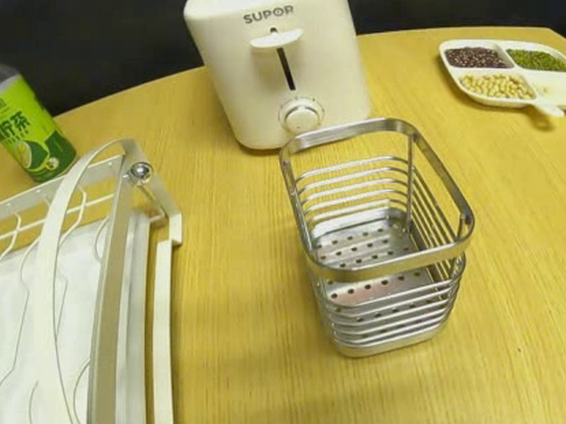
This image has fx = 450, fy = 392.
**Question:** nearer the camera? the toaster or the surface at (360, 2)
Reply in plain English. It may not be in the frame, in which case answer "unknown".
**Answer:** In the comparison between the toaster and the surface at (360, 2), the closer to the camera is the toaster.

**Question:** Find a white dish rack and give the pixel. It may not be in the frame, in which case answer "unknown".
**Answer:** (3, 345)

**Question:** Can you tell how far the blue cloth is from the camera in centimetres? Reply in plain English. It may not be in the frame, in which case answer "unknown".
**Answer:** unknown

